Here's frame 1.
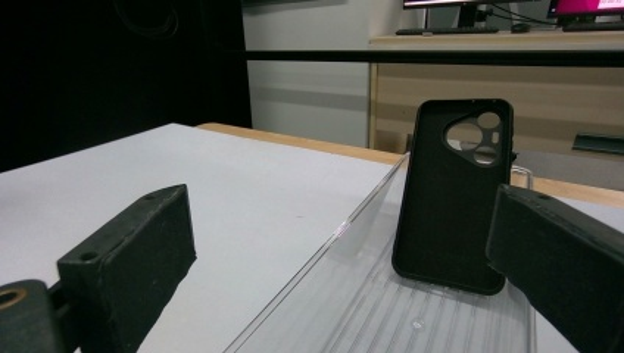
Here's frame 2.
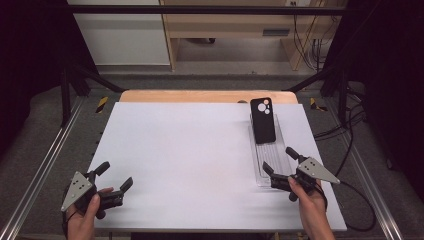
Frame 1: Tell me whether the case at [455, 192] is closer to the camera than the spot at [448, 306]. No
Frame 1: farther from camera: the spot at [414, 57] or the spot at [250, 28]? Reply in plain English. Checking the spot at [414, 57] against the spot at [250, 28], the farther from the camera turns out to be the spot at [250, 28].
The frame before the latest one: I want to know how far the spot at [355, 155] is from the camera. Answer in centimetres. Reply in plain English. The spot at [355, 155] appears at a camera distance of 55 cm.
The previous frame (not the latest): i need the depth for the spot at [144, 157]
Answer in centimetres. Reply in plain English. The depth of the spot at [144, 157] is 53 cm.
